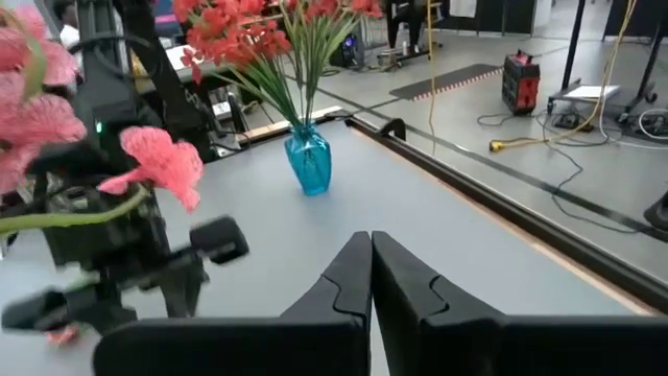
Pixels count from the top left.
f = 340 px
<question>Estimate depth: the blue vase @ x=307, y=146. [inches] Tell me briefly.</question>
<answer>In camera coordinates, the blue vase @ x=307, y=146 has a depth of 22.9 in.</answer>
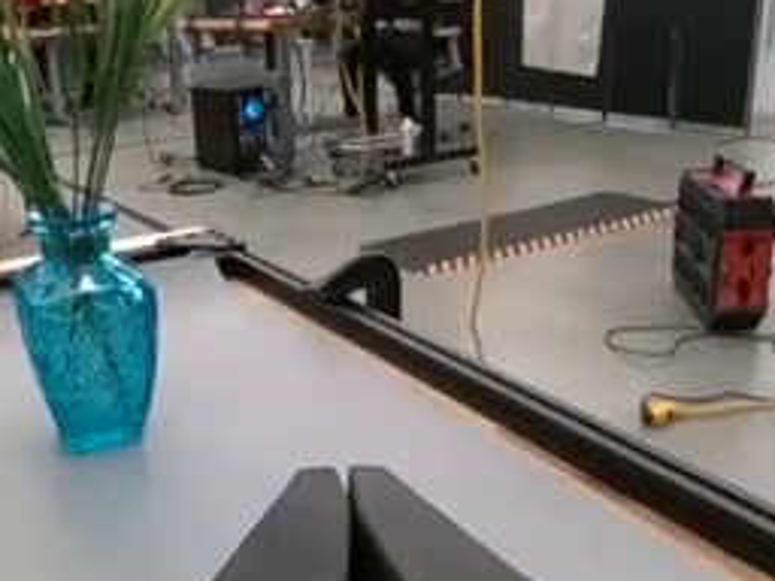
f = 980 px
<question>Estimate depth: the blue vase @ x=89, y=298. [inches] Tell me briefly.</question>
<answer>In camera coordinates, the blue vase @ x=89, y=298 has a depth of 20.4 in.</answer>
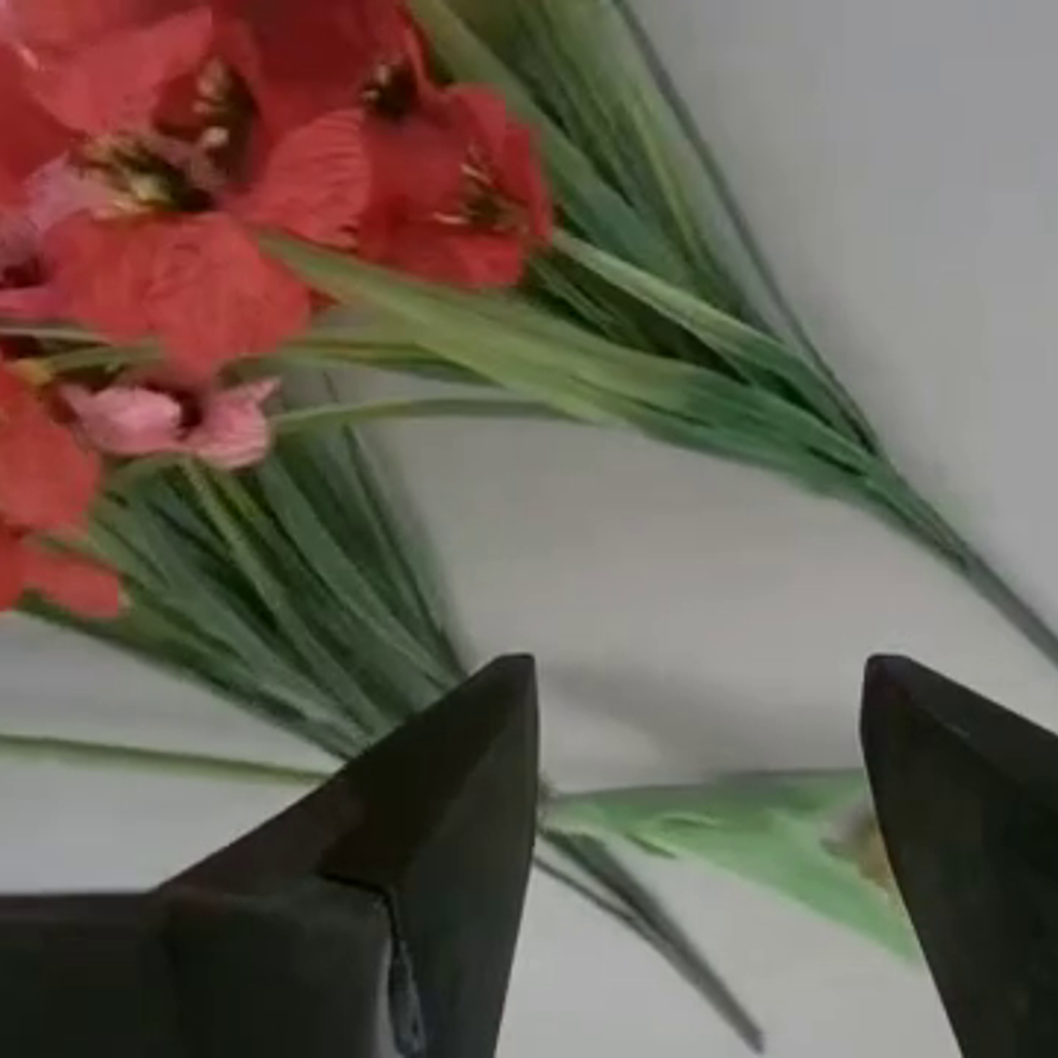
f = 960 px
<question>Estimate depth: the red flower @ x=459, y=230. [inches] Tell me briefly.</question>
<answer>In camera coordinates, the red flower @ x=459, y=230 has a depth of 5.4 in.</answer>
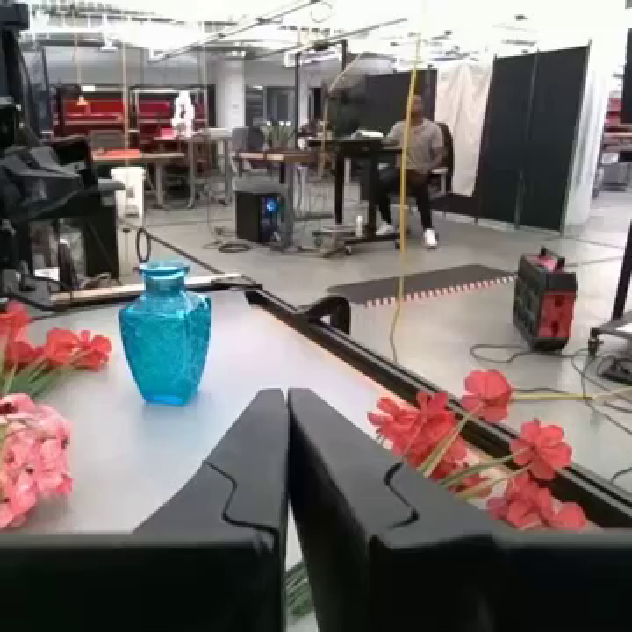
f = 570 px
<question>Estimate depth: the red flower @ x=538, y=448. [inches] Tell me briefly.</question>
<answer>In camera coordinates, the red flower @ x=538, y=448 has a depth of 13.5 in.</answer>
